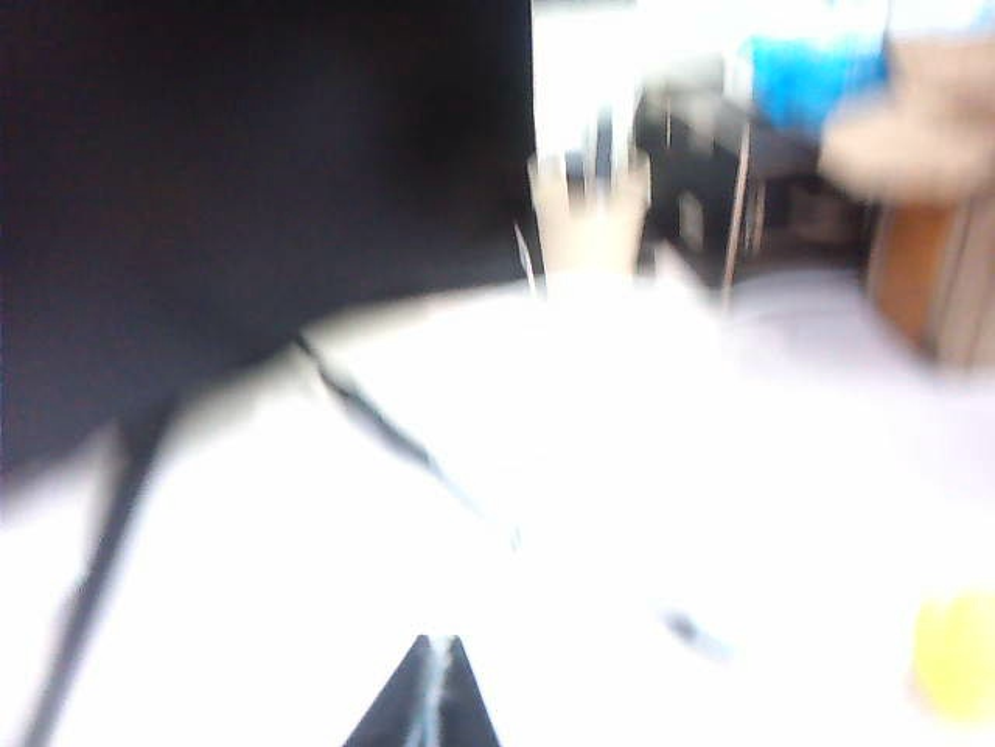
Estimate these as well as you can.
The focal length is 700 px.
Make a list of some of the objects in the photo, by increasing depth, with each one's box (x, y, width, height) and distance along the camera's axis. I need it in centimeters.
- yellow object: [914, 593, 81, 128]; 23.1 cm
- beige pen holder cup: [529, 153, 121, 135]; 43.0 cm
- blue plastic object: [749, 37, 139, 98]; 43.9 cm

